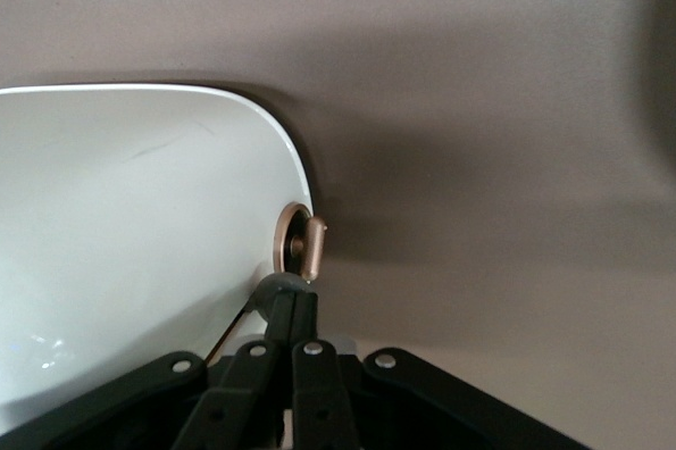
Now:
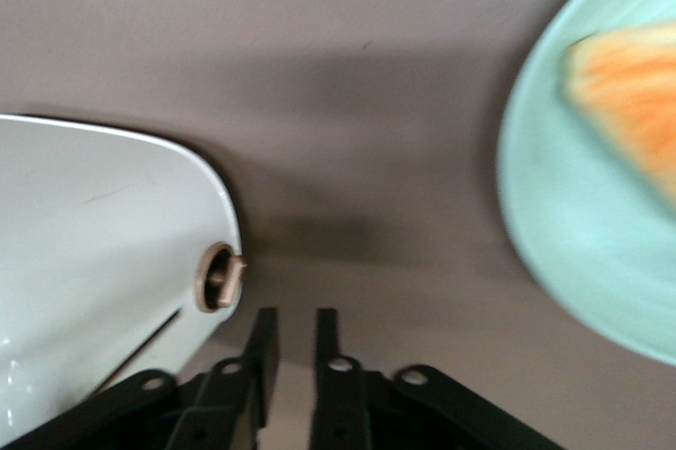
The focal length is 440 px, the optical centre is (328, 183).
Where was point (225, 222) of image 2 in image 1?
[296, 179]
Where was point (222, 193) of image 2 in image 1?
[288, 146]
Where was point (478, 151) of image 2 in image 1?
[625, 45]
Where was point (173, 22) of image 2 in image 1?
out of view
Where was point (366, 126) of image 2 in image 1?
[468, 34]
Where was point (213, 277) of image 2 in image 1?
[292, 245]
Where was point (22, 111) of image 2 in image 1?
[34, 81]
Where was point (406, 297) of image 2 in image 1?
[522, 249]
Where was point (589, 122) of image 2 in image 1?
out of view
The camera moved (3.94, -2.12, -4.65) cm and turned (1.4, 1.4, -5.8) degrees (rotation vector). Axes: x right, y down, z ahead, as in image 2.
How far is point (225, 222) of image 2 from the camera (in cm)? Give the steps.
Same point in image 1: (296, 179)
Lens distortion: small
Without the rotation = (296, 179) rotated by (-1.4, -1.4, 5.8) degrees = (285, 186)
Parallax in x = 285 - 225 = 60 px
Pixels from centre = 285 - 328 = -43 px
Depth = (focal length · move right - pixels from centre · move ahead) / parallax = (440 · 3.94 - (-43) · (-4.65)) / 60 = (1733.6 - 199.95) / 60 = 1533.65 / 60 = 25.6 cm
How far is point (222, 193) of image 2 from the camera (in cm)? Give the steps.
Same point in image 1: (288, 146)
Lens distortion: small
Without the rotation = (288, 146) rotated by (-1.4, -1.4, 5.8) degrees = (281, 152)
Parallax in x = 281 - 222 = 59 px
Pixels from centre = 281 - 328 = -47 px
Depth = (focal length · move right - pixels from centre · move ahead) / parallax = (440 · 3.94 - (-47) · (-4.65)) / 59 = (1733.6 - 218.55) / 59 = 1515.05 / 59 = 25.7 cm
